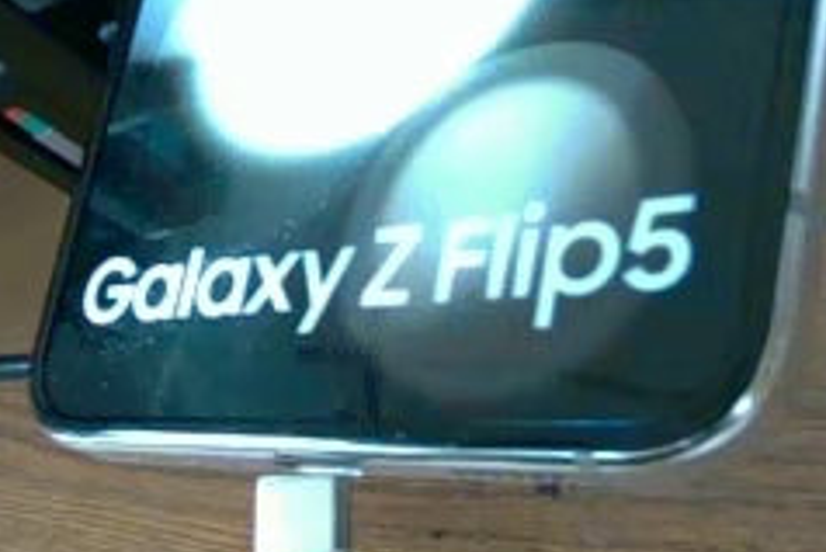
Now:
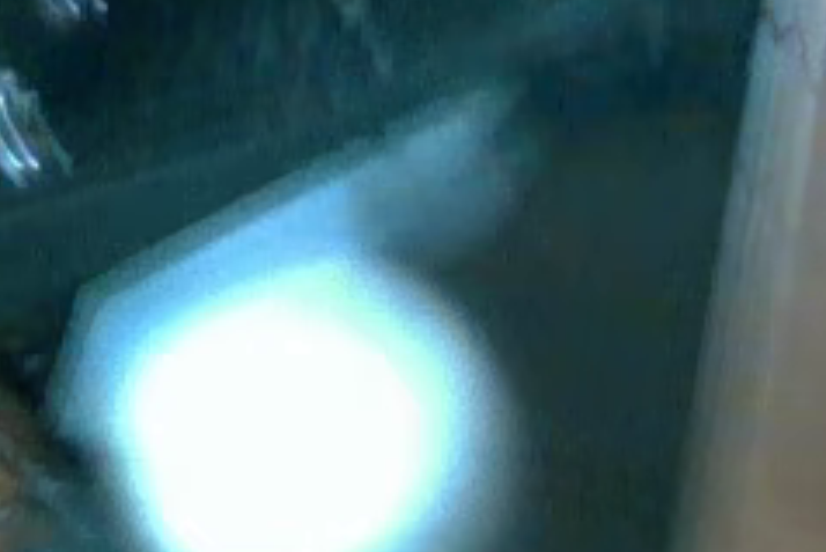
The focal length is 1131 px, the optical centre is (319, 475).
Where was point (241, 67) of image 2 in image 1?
out of view
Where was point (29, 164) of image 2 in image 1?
out of view
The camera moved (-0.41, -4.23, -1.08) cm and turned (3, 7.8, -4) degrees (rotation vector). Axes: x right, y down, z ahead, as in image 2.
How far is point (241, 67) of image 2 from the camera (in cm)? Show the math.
In image 1: out of view, so can't triangulate
Depth ≈ 11.8 cm
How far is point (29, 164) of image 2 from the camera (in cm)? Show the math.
In image 1: out of view, so can't triangulate
Depth ≈ 11.7 cm
